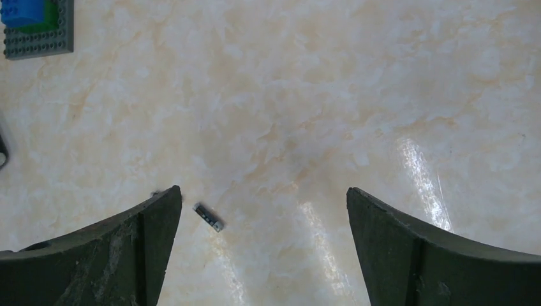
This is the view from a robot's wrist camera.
What's the as-the-crow-flies distance from the point at column 104, row 268 to the point at column 119, row 118 (inches)? Just the number. -> 13.3
Let me know the depth of the point at column 104, row 268. Give it in inches. Just the number. -> 3.1
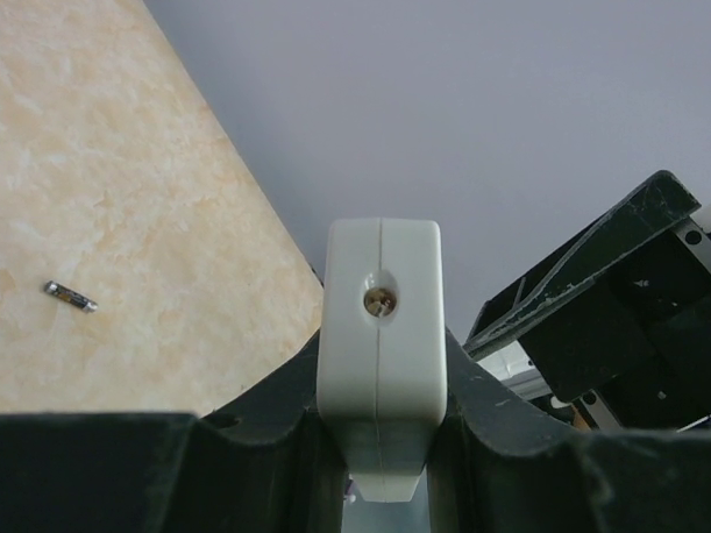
What's the as-the-crow-flies distance from the point at column 490, row 261 to the point at column 395, row 183 (inches)? Just the number. -> 7.9
Let me know the depth of the point at column 397, row 261. Give it in inches. Just the number. -> 3.3
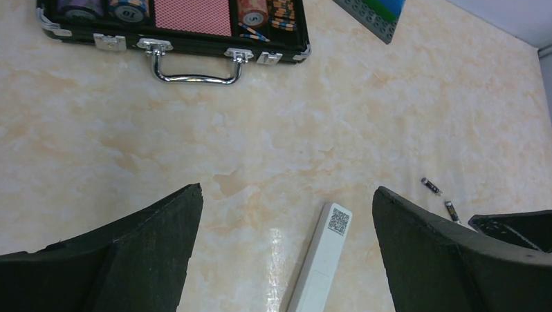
What's the as-the-crow-flies distance from the point at column 90, row 179 to the point at column 265, row 287 (inches)? Just the number. -> 8.7
Let me know the depth of the point at column 391, row 232. Give it in inches. Just the number. -> 4.7
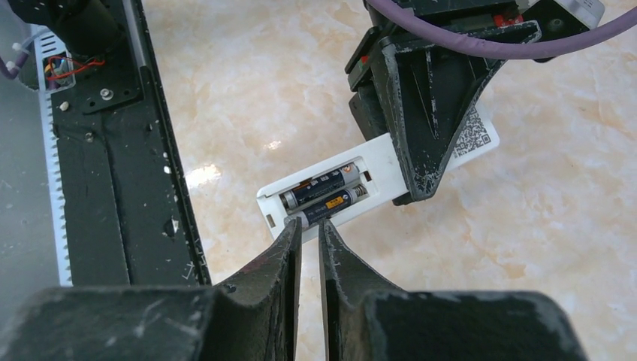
What's the as-the-crow-flies distance from the point at column 409, row 54 to the point at column 569, row 18 (inches)? Just the number. -> 4.8
Let me know the depth of the point at column 357, row 85. Give it in inches. Just the number. -> 8.2
